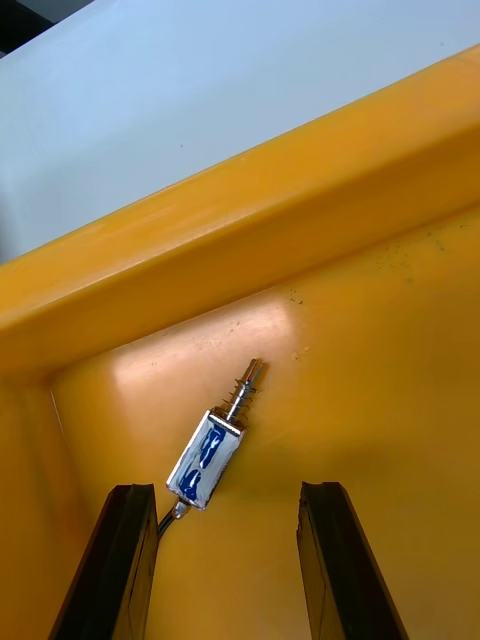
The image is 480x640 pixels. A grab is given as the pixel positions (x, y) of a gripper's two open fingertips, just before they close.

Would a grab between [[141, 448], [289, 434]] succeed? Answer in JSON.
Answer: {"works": true}

